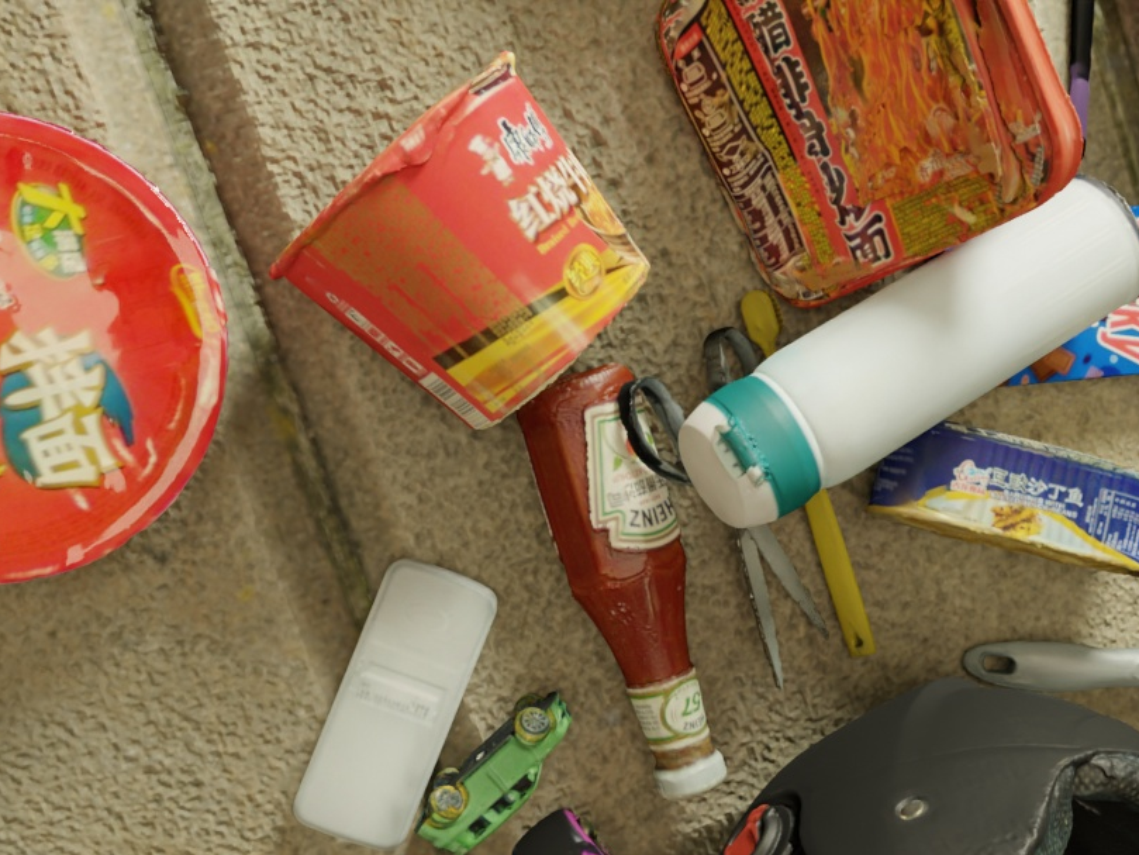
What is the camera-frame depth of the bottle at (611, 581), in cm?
60.7
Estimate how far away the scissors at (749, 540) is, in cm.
61.5
